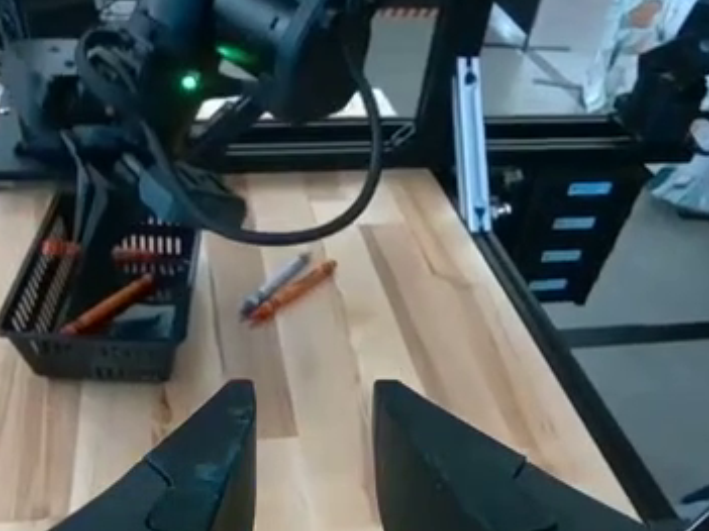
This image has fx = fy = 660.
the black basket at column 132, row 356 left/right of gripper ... left
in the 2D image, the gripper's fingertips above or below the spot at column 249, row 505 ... above
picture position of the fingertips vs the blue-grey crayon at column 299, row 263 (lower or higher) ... lower
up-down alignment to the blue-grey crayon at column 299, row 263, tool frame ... down by 3.7 inches
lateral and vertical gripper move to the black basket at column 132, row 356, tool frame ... left by 3.5 inches / down by 4.4 inches
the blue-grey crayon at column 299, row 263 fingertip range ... 16.2 inches
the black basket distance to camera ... 15.5 inches
